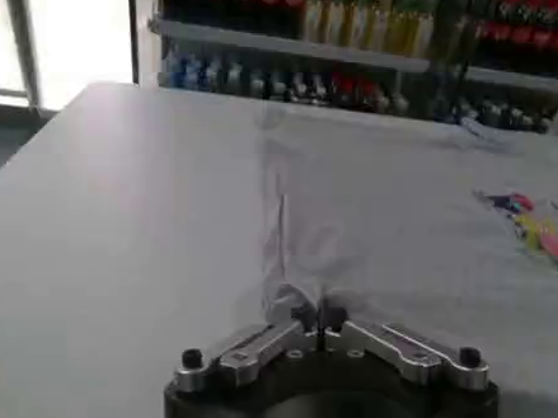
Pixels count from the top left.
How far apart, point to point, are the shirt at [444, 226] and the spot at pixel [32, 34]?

Roughly 200.1 cm

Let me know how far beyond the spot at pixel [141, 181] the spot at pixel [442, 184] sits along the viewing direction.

Roughly 8.4 cm

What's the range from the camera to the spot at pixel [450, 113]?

Roughly 138.5 cm

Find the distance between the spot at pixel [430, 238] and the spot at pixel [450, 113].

Roughly 112.4 cm

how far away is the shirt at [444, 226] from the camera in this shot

Roughly 42.6 cm

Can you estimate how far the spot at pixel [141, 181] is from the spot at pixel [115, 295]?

Roughly 15.4 cm

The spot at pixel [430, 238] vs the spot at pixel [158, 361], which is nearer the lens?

The spot at pixel [158, 361]

